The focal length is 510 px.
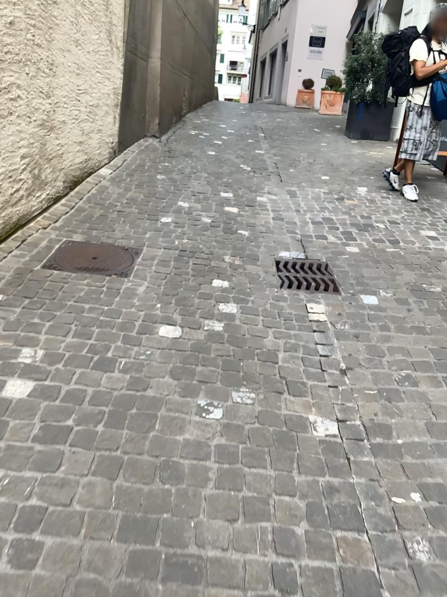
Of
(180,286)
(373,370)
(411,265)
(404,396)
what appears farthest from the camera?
(411,265)

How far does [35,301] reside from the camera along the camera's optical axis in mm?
2548

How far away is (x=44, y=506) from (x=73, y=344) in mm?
871

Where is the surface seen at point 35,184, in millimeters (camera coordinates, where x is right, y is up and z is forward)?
(-1260, 762, 3410)

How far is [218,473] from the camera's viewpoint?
1677 mm

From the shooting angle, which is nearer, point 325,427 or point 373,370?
point 325,427

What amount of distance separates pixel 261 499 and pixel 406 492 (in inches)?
19.8

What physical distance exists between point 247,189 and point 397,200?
146cm

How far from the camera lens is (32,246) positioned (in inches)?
126

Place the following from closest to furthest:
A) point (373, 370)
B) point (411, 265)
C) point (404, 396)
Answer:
point (404, 396) → point (373, 370) → point (411, 265)

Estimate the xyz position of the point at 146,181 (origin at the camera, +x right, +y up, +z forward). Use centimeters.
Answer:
(-73, 111, 484)

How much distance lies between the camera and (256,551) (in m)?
1.43

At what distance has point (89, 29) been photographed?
14.0 ft

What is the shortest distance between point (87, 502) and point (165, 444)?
34 cm

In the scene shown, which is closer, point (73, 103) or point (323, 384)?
point (323, 384)

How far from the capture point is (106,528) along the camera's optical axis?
1440 mm

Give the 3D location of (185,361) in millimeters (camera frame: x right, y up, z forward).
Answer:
(-167, -272, 2233)

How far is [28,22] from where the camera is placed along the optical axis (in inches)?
122

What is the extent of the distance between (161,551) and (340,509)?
0.58 metres

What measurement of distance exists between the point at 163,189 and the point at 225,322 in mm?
2440

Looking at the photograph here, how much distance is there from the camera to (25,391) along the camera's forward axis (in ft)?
6.28

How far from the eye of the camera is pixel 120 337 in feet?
7.68

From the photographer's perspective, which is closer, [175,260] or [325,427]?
[325,427]
